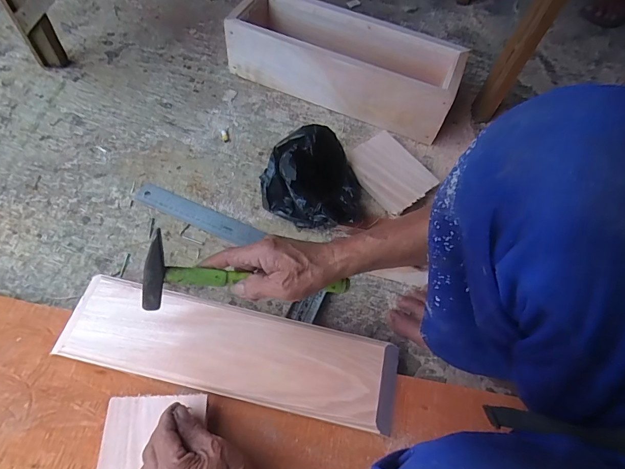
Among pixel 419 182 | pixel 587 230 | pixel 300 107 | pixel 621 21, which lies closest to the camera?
pixel 587 230

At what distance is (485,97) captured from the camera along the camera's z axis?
0.76 metres

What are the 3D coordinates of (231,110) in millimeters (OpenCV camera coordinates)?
(-156, -237, 736)

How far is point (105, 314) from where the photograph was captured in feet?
1.58

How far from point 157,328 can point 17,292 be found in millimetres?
235

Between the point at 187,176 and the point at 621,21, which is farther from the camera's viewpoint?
the point at 621,21

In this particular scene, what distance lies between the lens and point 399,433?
0.47 meters

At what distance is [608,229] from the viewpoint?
0.19 meters

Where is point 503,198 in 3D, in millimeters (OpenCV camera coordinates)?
(108, -20, 219)

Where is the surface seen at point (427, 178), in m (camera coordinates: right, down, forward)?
(0.201, -0.097, 0.673)

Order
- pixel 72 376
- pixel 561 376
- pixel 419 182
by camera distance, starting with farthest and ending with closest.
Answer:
pixel 419 182, pixel 72 376, pixel 561 376

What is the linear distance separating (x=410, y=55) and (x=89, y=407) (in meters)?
0.79

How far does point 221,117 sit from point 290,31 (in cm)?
24.1

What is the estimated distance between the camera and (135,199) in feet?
2.06

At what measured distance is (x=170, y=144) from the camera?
2.266 feet

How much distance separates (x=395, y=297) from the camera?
0.59 meters

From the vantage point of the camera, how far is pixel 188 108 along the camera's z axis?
0.73m

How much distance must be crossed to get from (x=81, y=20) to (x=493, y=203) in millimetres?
950

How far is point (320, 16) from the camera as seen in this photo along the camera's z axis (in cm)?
74.3

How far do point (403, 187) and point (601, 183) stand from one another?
0.47 meters

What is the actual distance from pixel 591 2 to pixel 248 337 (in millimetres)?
1188

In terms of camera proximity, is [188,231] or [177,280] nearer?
[177,280]
